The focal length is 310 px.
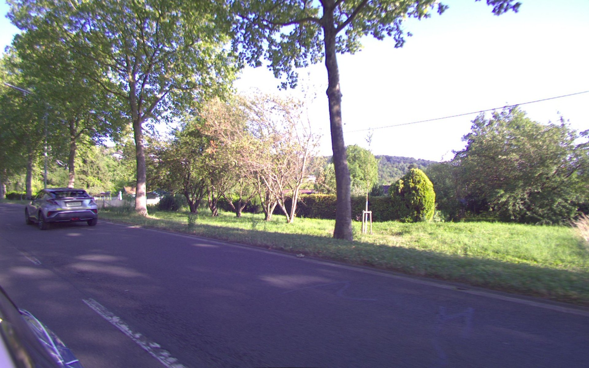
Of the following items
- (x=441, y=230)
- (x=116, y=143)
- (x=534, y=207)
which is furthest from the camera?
(x=116, y=143)

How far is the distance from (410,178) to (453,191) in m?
5.18

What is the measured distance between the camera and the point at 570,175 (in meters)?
22.1

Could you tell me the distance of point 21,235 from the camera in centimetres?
974

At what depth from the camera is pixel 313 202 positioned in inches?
1112

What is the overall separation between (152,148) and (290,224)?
1554cm

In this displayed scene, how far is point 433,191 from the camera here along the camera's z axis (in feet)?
75.6

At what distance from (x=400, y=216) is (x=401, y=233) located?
577 centimetres

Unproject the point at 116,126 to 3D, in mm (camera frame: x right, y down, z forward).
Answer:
(-14247, -4525, 25086)

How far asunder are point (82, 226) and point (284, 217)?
1572 centimetres

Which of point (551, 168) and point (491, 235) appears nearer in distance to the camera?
point (491, 235)

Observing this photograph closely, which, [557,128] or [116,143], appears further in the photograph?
[116,143]

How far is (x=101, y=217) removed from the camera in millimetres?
11030

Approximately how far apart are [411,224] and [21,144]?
144 feet

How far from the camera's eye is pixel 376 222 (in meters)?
25.0

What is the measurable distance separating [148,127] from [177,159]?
327cm

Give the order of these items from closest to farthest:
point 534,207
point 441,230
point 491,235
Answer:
point 491,235
point 441,230
point 534,207

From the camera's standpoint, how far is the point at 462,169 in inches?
1175

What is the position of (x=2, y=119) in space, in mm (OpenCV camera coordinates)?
(-28124, -6011, 29980)

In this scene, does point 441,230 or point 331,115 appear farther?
point 441,230

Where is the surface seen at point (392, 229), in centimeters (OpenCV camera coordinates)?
(642, 284, 1917)

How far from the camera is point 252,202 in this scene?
33.4 metres

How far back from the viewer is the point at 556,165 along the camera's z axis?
68.2ft
